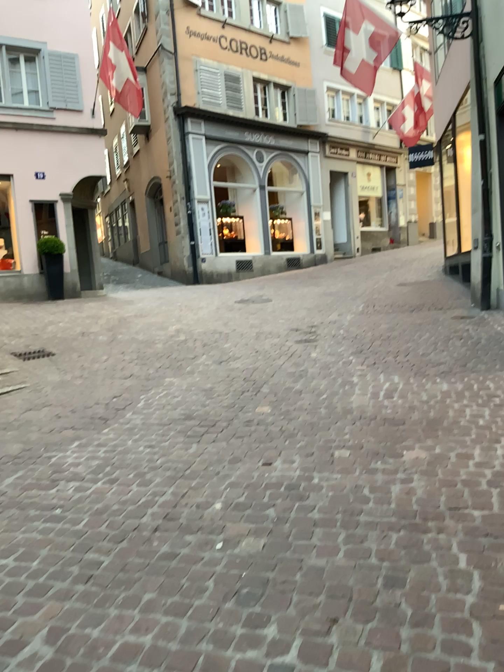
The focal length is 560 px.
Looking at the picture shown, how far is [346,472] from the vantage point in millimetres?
2992

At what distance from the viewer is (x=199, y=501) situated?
9.29 ft

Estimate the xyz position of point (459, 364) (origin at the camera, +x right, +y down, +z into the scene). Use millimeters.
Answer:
(1861, 323, 4996)

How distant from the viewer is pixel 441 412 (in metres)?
3.82

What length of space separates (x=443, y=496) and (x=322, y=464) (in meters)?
0.71

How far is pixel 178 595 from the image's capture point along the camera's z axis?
6.88ft

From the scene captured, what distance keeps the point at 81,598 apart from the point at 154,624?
0.37 metres

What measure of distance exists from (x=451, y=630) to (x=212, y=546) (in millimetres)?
1022

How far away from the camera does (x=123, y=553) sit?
7.95 feet

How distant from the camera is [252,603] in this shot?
200cm

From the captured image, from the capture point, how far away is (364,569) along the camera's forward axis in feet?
6.95

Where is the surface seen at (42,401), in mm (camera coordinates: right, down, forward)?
(-1813, 634, 4859)

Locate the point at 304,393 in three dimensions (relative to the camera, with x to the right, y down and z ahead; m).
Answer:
(0.44, 0.53, 4.57)

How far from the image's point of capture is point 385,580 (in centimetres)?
205

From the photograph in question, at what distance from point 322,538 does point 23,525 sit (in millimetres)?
1477

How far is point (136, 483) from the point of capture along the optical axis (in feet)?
10.2

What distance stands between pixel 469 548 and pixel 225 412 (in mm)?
2342
